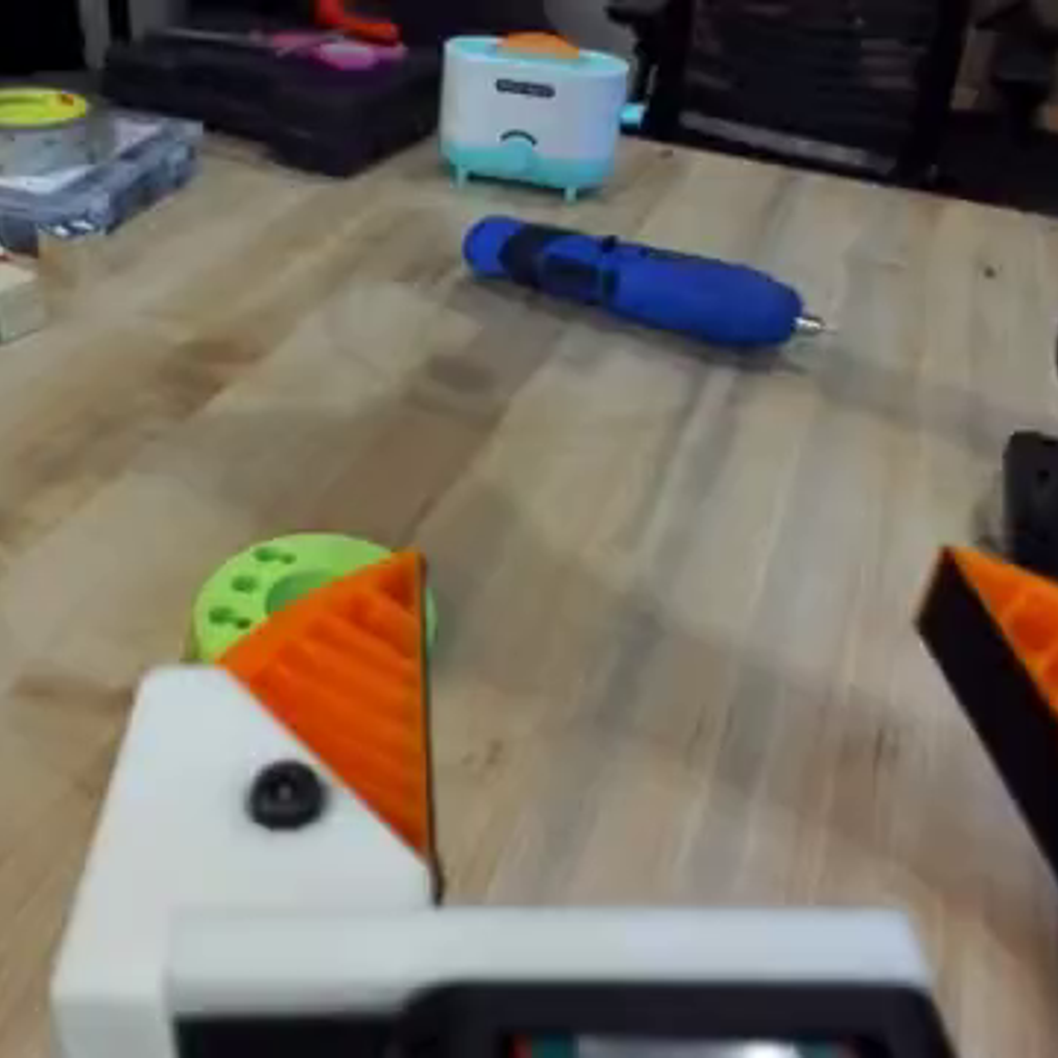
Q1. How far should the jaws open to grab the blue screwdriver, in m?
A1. 0.043 m

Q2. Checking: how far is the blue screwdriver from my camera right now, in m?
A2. 0.603 m

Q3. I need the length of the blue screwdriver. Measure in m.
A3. 0.222 m

